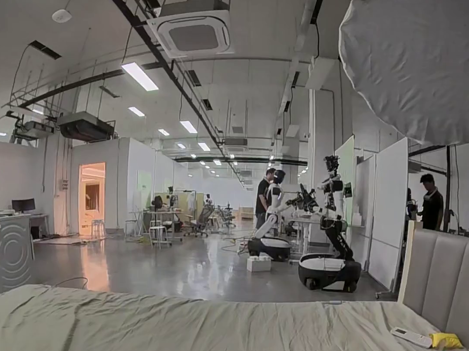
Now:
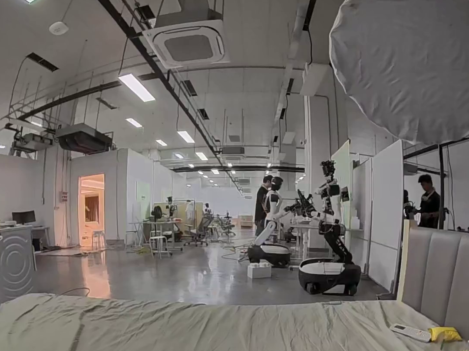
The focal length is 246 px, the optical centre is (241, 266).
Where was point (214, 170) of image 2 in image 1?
[216, 160]
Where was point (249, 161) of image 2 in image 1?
[252, 153]
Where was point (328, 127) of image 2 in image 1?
[333, 122]
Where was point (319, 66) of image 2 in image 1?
[326, 60]
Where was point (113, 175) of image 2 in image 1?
[115, 164]
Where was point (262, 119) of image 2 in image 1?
[266, 111]
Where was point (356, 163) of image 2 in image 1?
[360, 159]
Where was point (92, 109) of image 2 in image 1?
[95, 98]
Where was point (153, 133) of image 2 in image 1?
[155, 123]
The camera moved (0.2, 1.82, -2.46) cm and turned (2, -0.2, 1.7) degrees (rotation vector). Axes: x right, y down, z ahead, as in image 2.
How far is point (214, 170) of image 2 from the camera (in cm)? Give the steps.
In image 1: (216, 160)
Lens distortion: too large to triangulate
Estimated depth ≈ 711.8 cm
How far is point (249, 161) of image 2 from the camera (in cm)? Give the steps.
In image 1: (252, 153)
Lens distortion: too large to triangulate
Estimated depth ≈ 728.5 cm
